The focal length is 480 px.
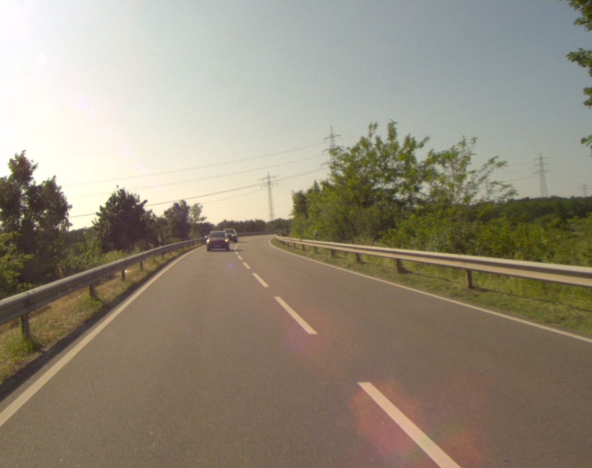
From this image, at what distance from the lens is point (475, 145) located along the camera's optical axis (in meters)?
20.3

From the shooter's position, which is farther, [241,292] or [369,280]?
[369,280]

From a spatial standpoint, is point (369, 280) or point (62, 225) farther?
point (62, 225)

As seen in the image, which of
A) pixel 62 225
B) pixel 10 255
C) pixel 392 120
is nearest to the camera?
pixel 10 255

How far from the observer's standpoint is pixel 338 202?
97.5 feet

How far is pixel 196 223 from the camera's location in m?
69.3

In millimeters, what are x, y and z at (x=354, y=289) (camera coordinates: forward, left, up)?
(13073, -1341, -1447)

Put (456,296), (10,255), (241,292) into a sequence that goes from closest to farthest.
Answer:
(456,296)
(241,292)
(10,255)

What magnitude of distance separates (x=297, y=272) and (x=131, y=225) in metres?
23.4

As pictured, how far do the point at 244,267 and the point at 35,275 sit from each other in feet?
27.6

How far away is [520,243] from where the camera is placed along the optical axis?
615 inches

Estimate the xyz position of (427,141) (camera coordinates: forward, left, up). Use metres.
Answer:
(32.20, -7.67, 5.75)

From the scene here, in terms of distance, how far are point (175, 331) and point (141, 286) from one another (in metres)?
6.56

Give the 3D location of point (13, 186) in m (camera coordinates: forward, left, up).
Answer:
(19.55, 12.77, 2.14)

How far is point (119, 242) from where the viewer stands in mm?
37287

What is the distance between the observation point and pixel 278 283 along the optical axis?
14.5 meters

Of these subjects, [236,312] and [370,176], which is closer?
[236,312]

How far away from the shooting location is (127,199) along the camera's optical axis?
3843cm

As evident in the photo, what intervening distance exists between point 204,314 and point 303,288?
178 inches

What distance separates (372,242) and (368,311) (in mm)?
15534

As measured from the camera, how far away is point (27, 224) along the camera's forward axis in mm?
17892

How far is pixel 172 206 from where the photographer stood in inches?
2265

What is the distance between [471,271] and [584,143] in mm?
3514
